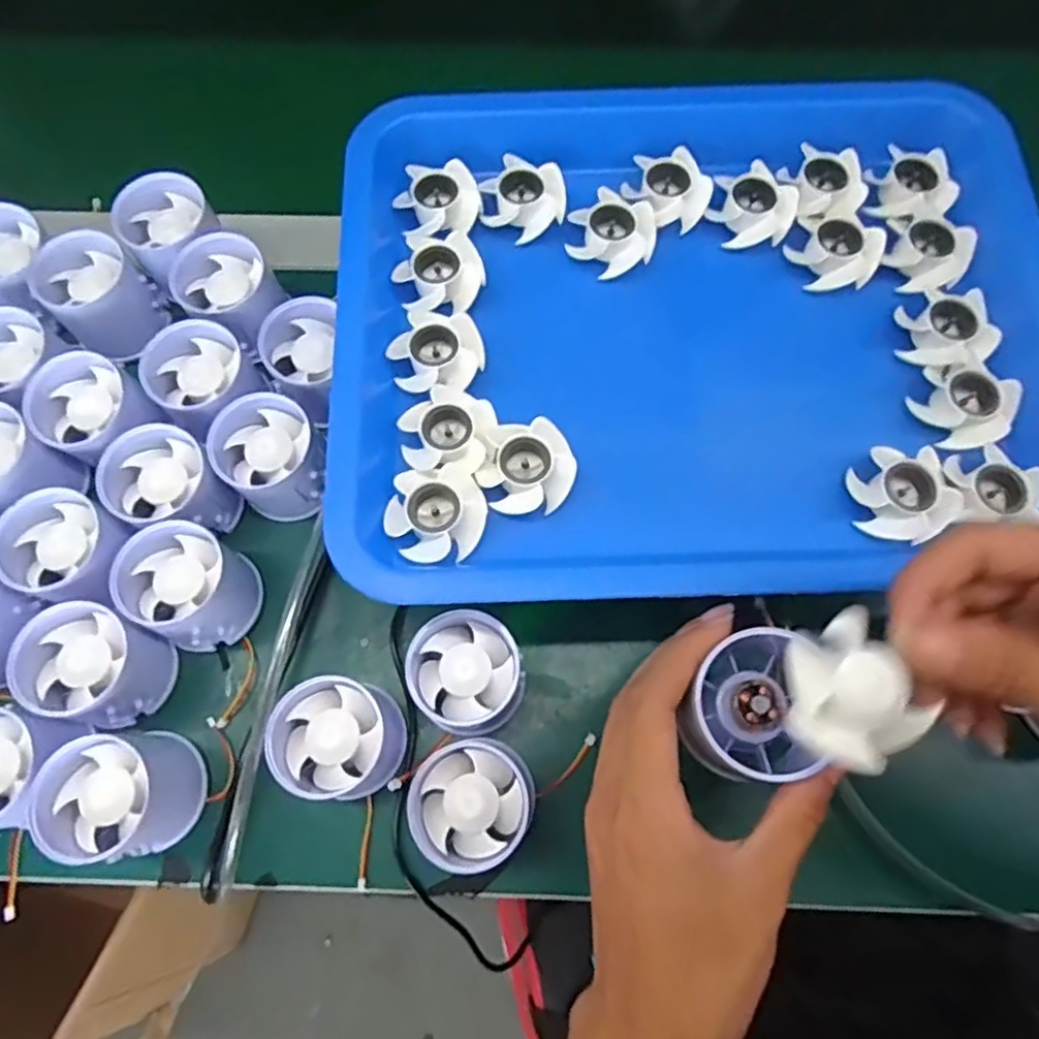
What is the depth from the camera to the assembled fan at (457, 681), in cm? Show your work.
Opposite edges: (464, 608), (464, 737)
Physical size across the view ≈ 6.3 cm
Size in pixels = 737 - 608 = 129 px
Focal length ≈ 690 px
Depth = focal length · physical size / size in pixels = 690 · 6.3 / 129 = 33.7 cm
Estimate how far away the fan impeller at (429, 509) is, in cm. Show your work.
Opposite edges: (383, 514), (487, 513)
Physical size across the view ≈ 4.6 cm
Size in pixels = √((487 - 383)² + (514 - 513)²) = 104 px
Depth = focal length · physical size / size in pixels = 690 · 4.6 / 104 = 30.5 cm
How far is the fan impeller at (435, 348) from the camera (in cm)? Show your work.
Opposite edges: (385, 354), (485, 354)
Physical size across the view ≈ 4.8 cm
Size in pixels = 485 - 385 = 100 px
Depth = focal length · physical size / size in pixels = 690 · 4.8 / 100 = 33.1 cm
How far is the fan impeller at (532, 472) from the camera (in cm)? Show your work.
Opposite edges: (475, 472), (577, 472)
Physical size across the view ≈ 4.6 cm
Size in pixels = 577 - 475 = 102 px
Depth = focal length · physical size / size in pixels = 690 · 4.6 / 102 = 31.1 cm
